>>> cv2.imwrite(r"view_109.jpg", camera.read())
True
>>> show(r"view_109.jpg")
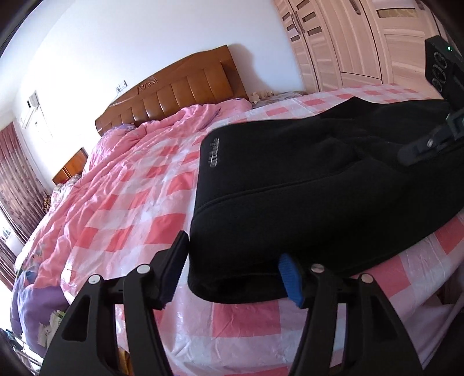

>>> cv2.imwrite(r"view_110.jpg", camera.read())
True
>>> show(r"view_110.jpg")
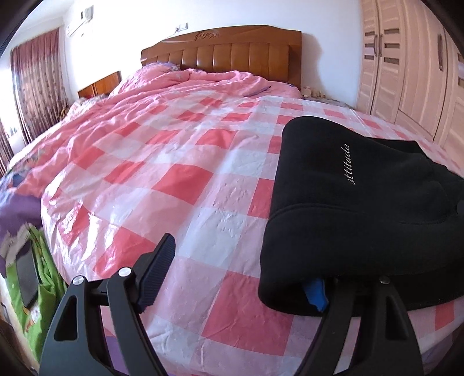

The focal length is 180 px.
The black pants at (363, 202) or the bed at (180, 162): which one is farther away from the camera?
The bed
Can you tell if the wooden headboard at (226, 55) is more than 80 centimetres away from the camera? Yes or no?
Yes
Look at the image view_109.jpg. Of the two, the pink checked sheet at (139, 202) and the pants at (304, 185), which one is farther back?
The pink checked sheet
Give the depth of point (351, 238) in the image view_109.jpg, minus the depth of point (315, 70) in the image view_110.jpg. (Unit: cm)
-116.3 centimetres
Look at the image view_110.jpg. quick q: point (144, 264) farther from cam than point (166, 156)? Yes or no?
No
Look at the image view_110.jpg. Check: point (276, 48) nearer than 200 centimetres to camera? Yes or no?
Yes
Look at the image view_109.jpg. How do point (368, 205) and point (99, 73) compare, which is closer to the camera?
Point (368, 205)
